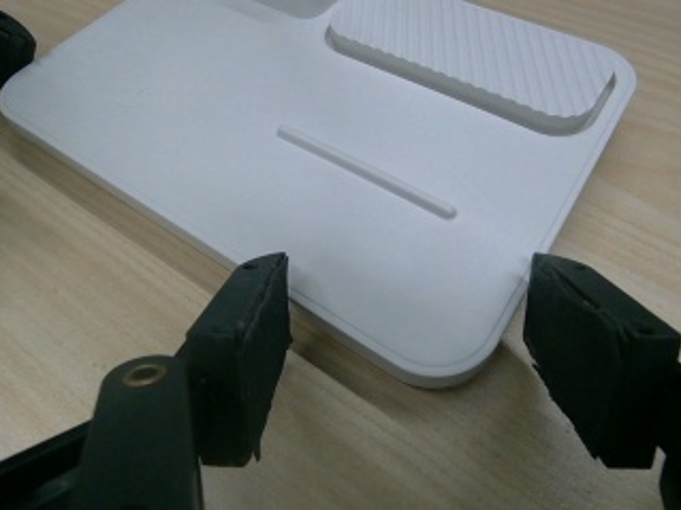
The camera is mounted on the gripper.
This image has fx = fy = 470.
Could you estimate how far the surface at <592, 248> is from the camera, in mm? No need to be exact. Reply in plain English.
The distance between the camera and the surface at <592, 248> comes out to 122 mm.
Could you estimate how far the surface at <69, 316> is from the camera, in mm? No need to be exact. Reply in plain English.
The distance between the camera and the surface at <69, 316> comes out to 121 mm.
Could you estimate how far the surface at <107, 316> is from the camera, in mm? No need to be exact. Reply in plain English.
The distance between the camera and the surface at <107, 316> comes out to 120 mm.
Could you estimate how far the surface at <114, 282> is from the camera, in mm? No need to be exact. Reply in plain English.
The distance between the camera and the surface at <114, 282> comes out to 126 mm.
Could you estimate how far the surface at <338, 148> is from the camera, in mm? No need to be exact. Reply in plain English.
The distance between the camera and the surface at <338, 148> comes out to 128 mm.
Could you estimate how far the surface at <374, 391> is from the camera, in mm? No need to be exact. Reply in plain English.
The distance between the camera and the surface at <374, 391> comes out to 106 mm.
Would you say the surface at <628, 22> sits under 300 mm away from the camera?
yes
